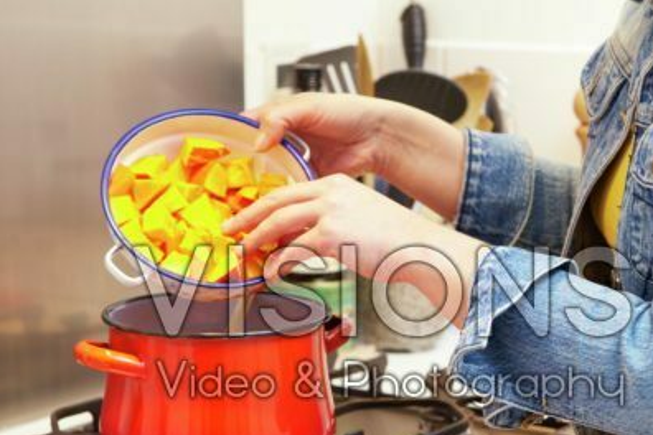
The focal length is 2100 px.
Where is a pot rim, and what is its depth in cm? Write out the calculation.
Location: (221, 335)
Edges: (101, 318), (335, 317)
Size in pixels = √((335 - 101)² + (318 - 317)²) = 234 px
Real size ≈ 20.0 cm
Depth = focal length × real size / size in pixels = 2100 × 20.0 / 234 = 179.5 cm
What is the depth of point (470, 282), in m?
1.66
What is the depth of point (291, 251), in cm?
173.8
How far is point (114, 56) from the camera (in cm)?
229.5
